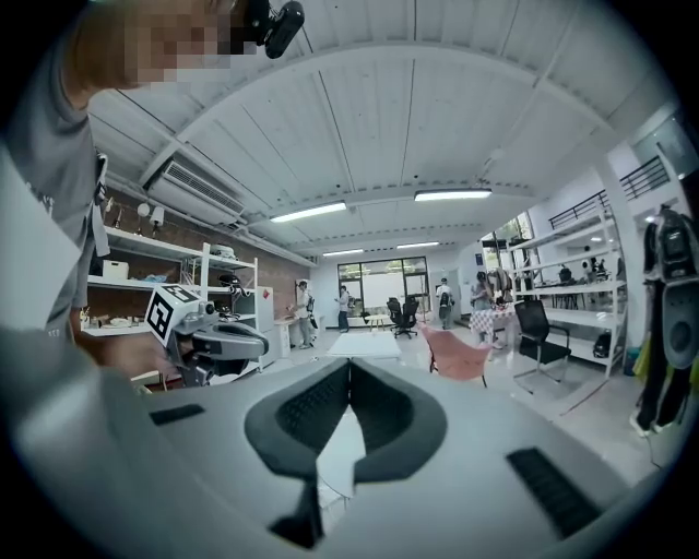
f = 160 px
From where this photo was taken, how far away is point (505,254), in meters?
Answer: 4.8 m.
What distance is there between point (506,276) and point (401,276), in meters?
Answer: 4.2 m.
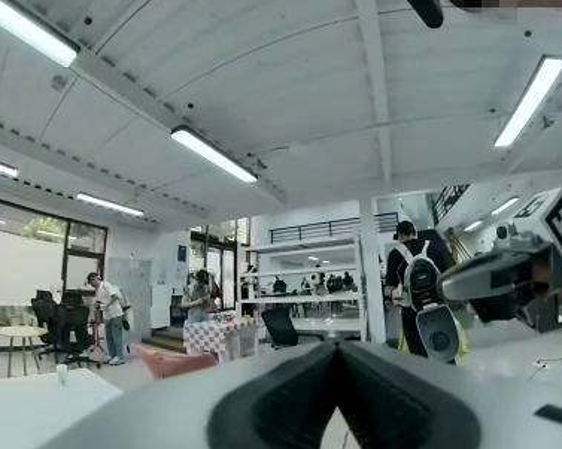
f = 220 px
From where this photo was taken, how far away is point (509,331), in meters?
Answer: 2.1 m.
What distance is there between point (322,197) and point (509,331), in meters?
Answer: 3.9 m.
